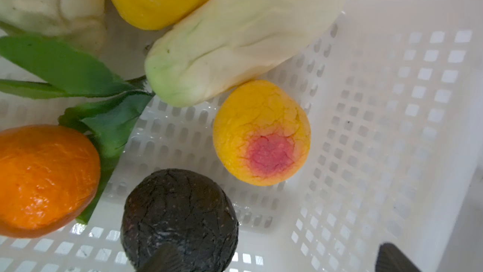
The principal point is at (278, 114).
Please report the offset of the dark eggplant from the fingertips as a signed x, y, z triple in cm along the camera axes x forward, y left, z up. Answer: (4.5, 5.4, -0.4)
Position of the pale cucumber w.r.t. the fingertips, camera axes x forward, y left, z up, in cm. Answer: (4.6, 1.9, 9.5)
What are the coordinates, in cm, of the green leaf in a camera-centered frame with axes x forward, y left, z up? Answer: (11.1, 9.9, 2.1)
